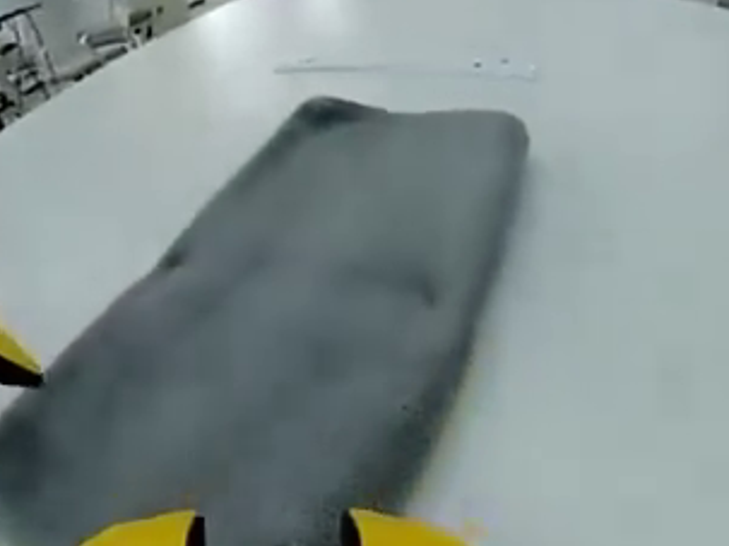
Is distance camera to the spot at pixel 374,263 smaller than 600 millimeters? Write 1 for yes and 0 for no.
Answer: 1
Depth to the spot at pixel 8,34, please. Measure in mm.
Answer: 1794 millimeters
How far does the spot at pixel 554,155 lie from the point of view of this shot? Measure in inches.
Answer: 13.4 inches
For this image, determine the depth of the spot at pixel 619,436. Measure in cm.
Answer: 18.1 centimeters
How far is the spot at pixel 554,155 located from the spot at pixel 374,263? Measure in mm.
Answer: 177 millimeters
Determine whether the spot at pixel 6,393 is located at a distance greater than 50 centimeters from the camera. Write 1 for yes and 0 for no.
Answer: 0
